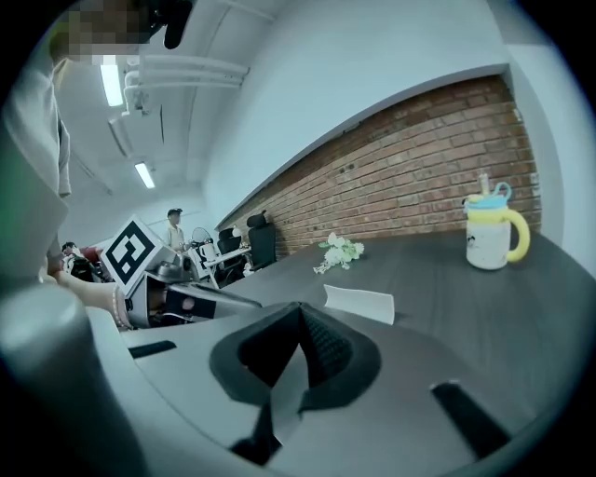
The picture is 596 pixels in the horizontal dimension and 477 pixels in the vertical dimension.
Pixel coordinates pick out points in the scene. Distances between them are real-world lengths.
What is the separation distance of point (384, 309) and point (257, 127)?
159.8cm

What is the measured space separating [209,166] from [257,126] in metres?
2.20

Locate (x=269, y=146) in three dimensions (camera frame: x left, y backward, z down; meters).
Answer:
(0.264, -1.096, -0.792)

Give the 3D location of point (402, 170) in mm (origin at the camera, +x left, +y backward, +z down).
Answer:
(-545, -606, -355)

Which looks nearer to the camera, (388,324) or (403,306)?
(388,324)

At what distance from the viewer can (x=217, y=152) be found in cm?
201.4

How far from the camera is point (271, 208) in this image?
1.56 metres

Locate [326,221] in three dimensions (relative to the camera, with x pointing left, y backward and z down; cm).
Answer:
(-20.8, -108.1, -12.4)

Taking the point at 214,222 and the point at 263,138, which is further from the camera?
the point at 214,222

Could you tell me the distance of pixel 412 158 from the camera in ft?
1.81

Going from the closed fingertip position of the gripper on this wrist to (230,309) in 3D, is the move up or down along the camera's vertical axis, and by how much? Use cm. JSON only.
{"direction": "down", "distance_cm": 2.5}

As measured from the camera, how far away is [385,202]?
732 mm

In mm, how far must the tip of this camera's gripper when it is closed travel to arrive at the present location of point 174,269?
147

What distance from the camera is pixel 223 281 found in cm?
174.7

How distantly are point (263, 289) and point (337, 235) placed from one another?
0.72 meters

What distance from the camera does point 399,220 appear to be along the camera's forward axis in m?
0.70

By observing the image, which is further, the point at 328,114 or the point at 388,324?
the point at 328,114

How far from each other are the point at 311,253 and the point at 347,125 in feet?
2.54

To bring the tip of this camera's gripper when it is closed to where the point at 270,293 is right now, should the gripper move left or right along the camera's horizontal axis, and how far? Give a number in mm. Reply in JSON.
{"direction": "left", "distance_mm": 93}

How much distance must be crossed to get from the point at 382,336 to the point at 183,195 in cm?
507.3

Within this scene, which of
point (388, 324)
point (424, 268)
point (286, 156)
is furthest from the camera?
point (286, 156)

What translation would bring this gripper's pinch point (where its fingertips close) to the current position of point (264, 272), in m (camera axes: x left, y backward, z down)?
(0.171, -0.589, 0.128)

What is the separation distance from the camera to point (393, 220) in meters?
0.73

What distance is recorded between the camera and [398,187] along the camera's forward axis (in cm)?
65.5

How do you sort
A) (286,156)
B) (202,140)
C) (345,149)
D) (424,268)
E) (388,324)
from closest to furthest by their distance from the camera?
(388,324), (424,268), (345,149), (286,156), (202,140)

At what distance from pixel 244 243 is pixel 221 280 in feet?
2.32

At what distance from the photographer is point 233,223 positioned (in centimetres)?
269.9
